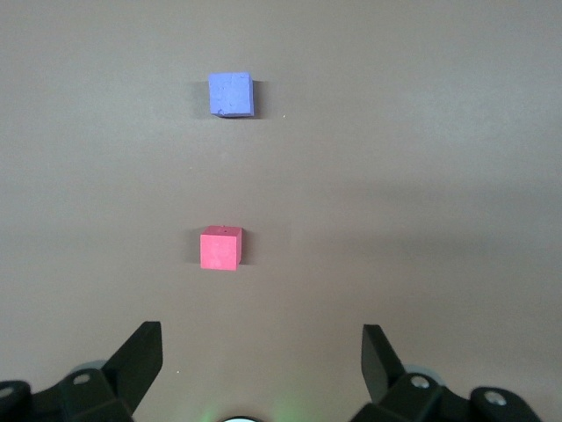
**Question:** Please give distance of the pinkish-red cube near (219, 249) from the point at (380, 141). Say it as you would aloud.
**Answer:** Thirty-three centimetres.

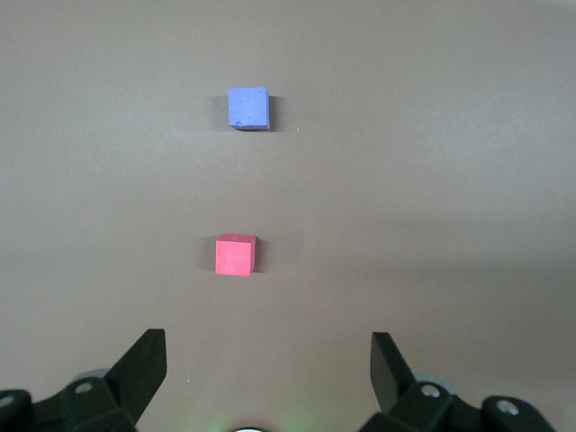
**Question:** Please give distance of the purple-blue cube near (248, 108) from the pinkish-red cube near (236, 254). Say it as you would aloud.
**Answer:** Twenty-four centimetres.

